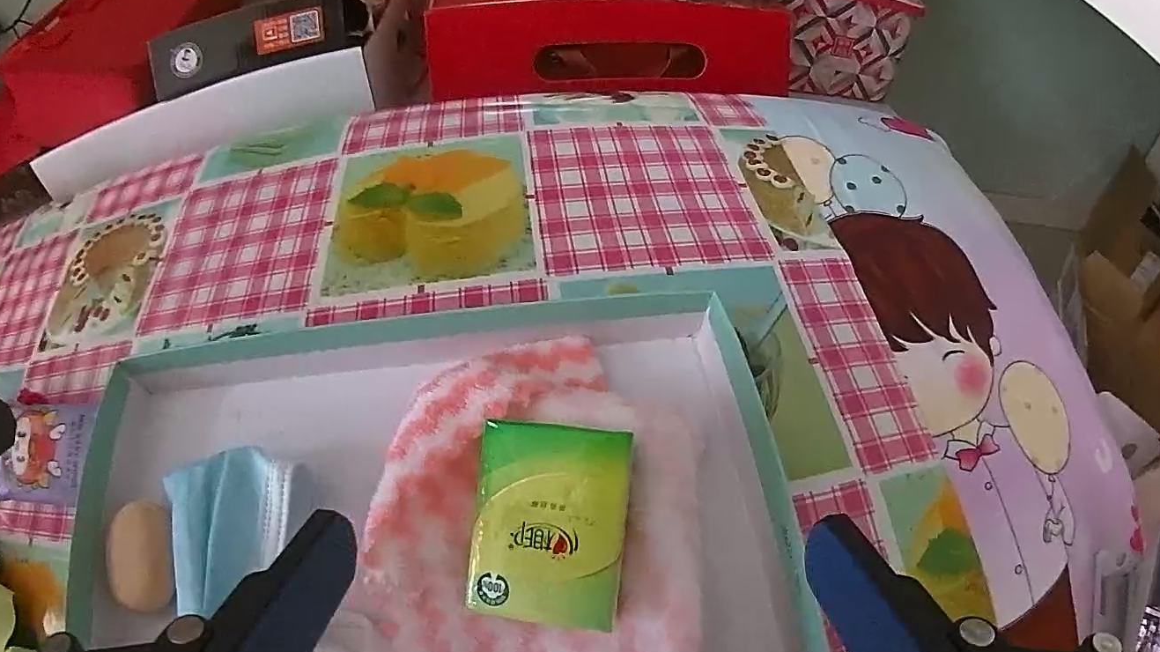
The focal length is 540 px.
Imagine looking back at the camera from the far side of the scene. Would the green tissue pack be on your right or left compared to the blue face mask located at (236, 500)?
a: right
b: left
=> b: left
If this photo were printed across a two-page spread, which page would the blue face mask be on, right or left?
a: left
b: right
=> a: left
